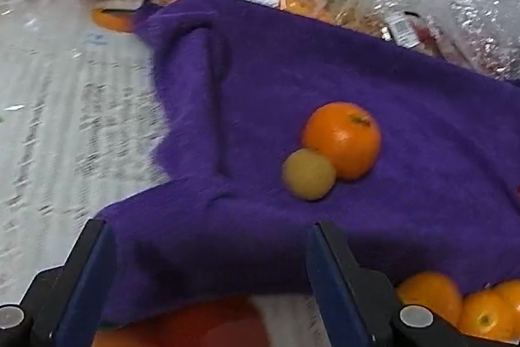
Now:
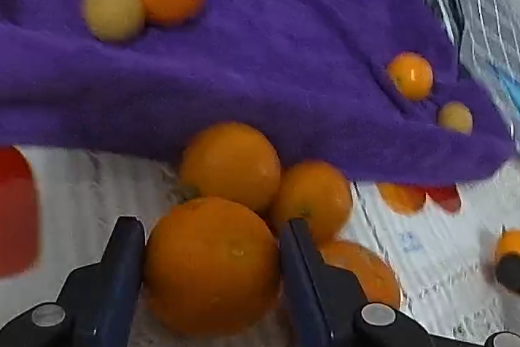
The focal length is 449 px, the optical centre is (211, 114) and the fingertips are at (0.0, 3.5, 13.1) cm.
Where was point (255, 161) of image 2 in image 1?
[435, 296]
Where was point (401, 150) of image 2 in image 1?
out of view
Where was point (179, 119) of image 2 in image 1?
[371, 265]
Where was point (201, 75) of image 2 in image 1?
[382, 225]
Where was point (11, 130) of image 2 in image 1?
[243, 285]
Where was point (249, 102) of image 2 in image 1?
[420, 244]
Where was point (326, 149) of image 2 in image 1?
[482, 277]
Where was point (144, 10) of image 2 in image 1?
[335, 172]
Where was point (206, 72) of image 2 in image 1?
[386, 221]
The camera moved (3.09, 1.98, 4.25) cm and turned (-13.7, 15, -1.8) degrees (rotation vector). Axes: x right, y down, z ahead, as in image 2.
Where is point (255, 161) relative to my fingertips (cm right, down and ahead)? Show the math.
In image 1: (435, 296)
Lens distortion: too large to triangulate
Depth by eye ≈ 14.7 cm
Right of the camera = (x - centre x) × depth / focal length = (255 - 211) × 14.7 / 449 = 1.4 cm
Down from the camera = (y - centre y) × depth / focal length = (161 - 114) × 14.7 / 449 = 1.5 cm
Offset = (right, down, depth) - fingertips = (1.4, 1.5, 14.7) - (0.0, 3.5, 13.1) = (1.4, -2.0, 1.6) cm
Between the fingers? no
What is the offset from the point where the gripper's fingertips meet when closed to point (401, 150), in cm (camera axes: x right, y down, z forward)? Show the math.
In image 1: out of view, so can't triangulate
Depth by eye ≈ 20.2 cm
Right of the camera ≈ 9.1 cm
Down from the camera ≈ 1.7 cm
Offset = (right, down, depth) - fingertips = (9.1, 1.7, 20.2) - (0.0, 3.5, 13.1) = (9.1, -1.8, 7.1) cm
Between the fingers? no
